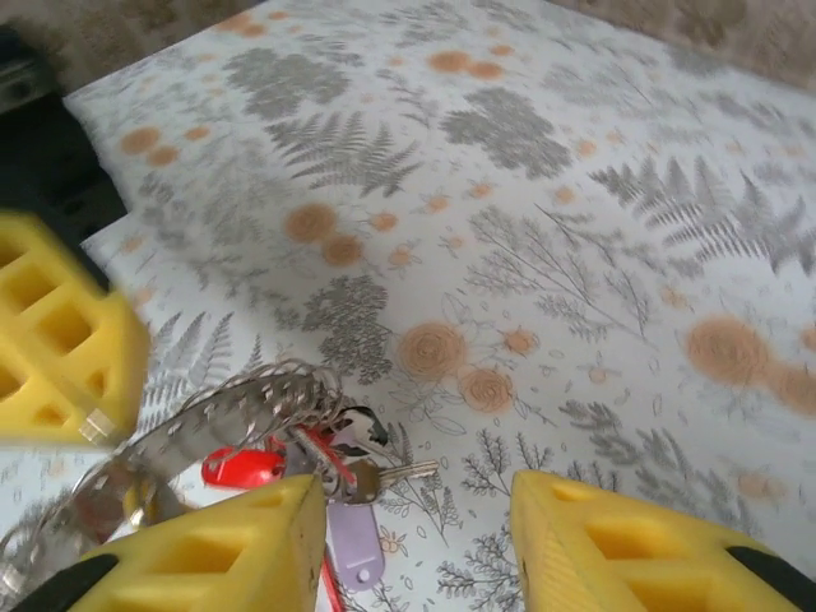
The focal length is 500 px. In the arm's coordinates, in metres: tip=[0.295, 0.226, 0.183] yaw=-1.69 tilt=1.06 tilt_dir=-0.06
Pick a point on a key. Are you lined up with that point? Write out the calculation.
Key: at (375, 478)
Going straight down, the gripper lands at: (452, 594)
Gap right in the image ≈ -0.038 m
Gap up in the image ≈ 0.053 m
Image right, in the arm's axes = (cos(yaw), sin(yaw)) = (cos(-1.69), sin(-1.69)) = (-0.119, -0.993)
Image up, in the arm's axes = (-sin(yaw), cos(yaw)) = (0.993, -0.119)
Move = gap right * image right + gap up * image up = -0.038 * (-0.119, -0.993) + 0.053 * (0.993, -0.119) = (0.057, 0.031) m
New position = tip + move = (0.295, 0.226) + (0.057, 0.031) = (0.352, 0.257) m
Length of the move = sqrt(0.057^2 + 0.031^2) = 0.065 m
Lined up (within 0.02 m)? 0.065 >= 0.02, so no
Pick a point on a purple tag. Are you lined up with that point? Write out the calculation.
Purple tag: at (352, 523)
Going straight down, the gripper lands at: (452, 594)
Gap right in the image ≈ -0.049 m
Gap up in the image ≈ 0.032 m
Image right, in the arm's axes = (cos(yaw), sin(yaw)) = (cos(-1.69), sin(-1.69)) = (-0.119, -0.993)
Image up, in the arm's axes = (-sin(yaw), cos(yaw)) = (0.993, -0.119)
Move = gap right * image right + gap up * image up = -0.049 * (-0.119, -0.993) + 0.032 * (0.993, -0.119) = (0.038, 0.045) m
New position = tip + move = (0.295, 0.226) + (0.038, 0.045) = (0.333, 0.271) m
Length of the move = sqrt(0.038^2 + 0.045^2) = 0.059 m
Lined up (within 0.02 m)? 0.059 >= 0.02, so no
